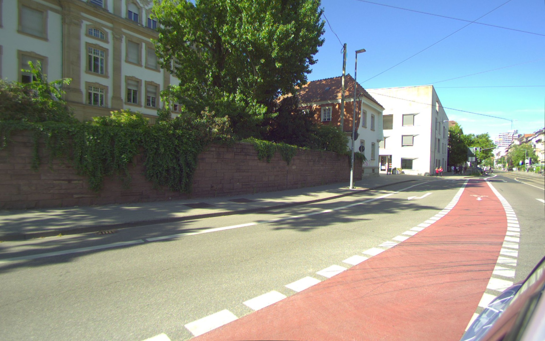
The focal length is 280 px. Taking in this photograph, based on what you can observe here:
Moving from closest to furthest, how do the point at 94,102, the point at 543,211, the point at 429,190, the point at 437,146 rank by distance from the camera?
the point at 543,211 → the point at 429,190 → the point at 94,102 → the point at 437,146

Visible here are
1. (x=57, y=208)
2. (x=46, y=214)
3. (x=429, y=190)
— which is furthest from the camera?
(x=429, y=190)

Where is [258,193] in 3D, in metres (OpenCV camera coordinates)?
(-0.51, 1.22, 13.41)

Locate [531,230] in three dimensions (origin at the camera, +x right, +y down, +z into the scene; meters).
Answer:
(6.47, 1.50, 6.93)

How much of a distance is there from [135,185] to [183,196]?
1.85 meters

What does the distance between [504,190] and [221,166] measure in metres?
18.1

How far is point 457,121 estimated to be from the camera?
70873 millimetres

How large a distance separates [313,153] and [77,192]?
13.2 meters

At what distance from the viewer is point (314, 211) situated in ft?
31.9

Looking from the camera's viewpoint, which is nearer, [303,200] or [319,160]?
[303,200]

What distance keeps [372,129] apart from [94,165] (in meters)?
28.7

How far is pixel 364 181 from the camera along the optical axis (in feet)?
77.2

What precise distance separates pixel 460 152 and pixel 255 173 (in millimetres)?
73781

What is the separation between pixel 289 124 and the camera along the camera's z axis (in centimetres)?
1875

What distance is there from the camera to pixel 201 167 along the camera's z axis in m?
11.6

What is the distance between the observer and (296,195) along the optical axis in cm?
1348

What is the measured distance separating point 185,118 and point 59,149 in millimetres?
4413

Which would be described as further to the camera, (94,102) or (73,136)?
(94,102)

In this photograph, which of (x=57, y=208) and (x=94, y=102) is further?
(x=94, y=102)

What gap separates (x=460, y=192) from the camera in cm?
1647

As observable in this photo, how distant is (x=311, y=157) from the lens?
722 inches

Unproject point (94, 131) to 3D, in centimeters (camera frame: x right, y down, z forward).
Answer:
(-561, -110, 904)

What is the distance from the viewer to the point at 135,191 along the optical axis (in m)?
9.99
